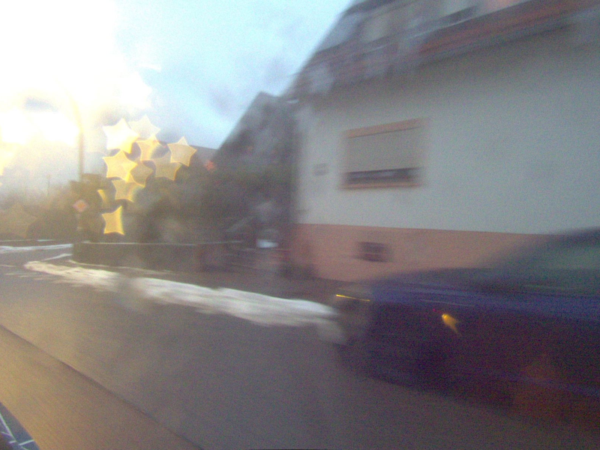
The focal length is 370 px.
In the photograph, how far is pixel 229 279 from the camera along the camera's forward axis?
9894 mm

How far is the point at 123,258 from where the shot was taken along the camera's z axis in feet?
45.2

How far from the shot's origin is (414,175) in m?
8.05

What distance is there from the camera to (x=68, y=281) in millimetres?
11123

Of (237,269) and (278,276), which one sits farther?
(237,269)

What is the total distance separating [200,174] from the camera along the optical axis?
40.0 feet

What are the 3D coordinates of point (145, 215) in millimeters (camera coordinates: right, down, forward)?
(-5740, -330, 13791)

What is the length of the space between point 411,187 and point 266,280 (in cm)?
421

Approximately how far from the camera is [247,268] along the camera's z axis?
10751mm

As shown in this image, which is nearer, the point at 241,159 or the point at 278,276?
the point at 278,276

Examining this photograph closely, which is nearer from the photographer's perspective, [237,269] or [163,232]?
[237,269]

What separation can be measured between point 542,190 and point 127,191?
13.8m

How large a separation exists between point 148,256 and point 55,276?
3.12 m

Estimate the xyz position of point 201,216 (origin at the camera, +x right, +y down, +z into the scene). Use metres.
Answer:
(-3.50, -0.30, 13.25)

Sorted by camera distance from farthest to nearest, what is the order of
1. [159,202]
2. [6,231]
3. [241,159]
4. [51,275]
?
[6,231]
[241,159]
[51,275]
[159,202]

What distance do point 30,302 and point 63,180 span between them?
8.56m

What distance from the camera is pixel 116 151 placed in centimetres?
3918

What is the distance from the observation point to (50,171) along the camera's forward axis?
14.8 meters

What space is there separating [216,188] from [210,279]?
4.41 metres

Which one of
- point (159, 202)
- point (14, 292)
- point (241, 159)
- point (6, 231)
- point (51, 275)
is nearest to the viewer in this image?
point (14, 292)

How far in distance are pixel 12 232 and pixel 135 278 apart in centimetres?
3068

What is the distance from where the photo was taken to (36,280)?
11.9m

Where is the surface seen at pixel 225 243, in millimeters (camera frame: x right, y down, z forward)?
(-2358, 584, 11915)
